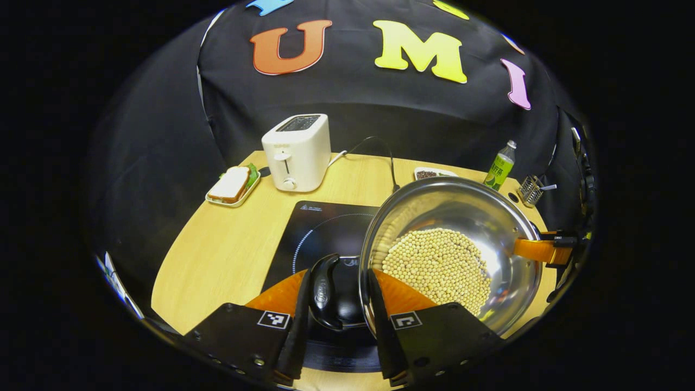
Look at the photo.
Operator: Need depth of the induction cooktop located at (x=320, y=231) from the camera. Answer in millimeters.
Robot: 267 millimeters
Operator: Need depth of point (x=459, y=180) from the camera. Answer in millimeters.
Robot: 189 millimeters
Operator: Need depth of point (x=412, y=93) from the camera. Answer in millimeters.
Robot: 435 millimeters
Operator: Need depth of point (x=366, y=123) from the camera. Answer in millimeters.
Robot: 535 millimeters
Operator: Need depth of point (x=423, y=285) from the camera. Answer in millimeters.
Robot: 155 millimeters
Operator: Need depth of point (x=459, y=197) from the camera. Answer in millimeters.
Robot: 197 millimeters
